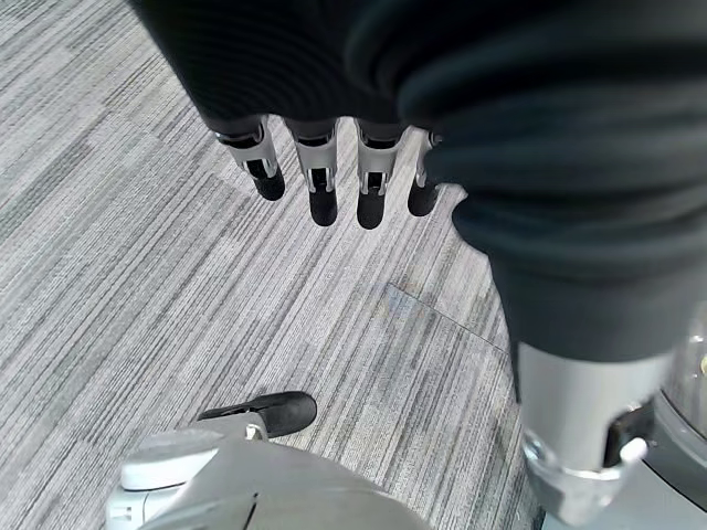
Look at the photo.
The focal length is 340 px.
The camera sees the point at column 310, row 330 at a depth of 55 cm.
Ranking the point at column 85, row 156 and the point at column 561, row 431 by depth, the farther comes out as the point at column 85, row 156.
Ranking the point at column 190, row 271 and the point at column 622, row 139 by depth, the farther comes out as the point at column 190, row 271.
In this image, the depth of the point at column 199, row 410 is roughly 48 cm.
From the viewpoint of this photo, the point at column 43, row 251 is 46 cm away.
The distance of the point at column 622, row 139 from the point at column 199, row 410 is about 55 cm.
